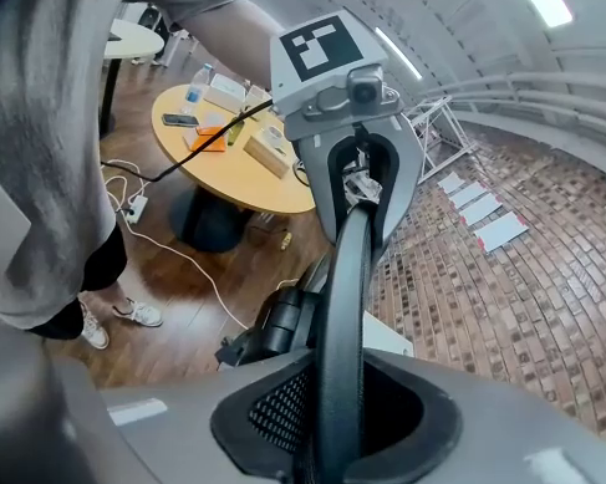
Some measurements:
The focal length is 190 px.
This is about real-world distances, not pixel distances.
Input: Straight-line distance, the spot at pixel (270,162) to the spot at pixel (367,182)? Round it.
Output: I get 1.7 meters.
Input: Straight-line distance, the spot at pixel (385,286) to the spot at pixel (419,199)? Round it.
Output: I get 1.0 meters.
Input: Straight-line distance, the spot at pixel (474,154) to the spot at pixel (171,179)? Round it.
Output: I get 2.7 meters.
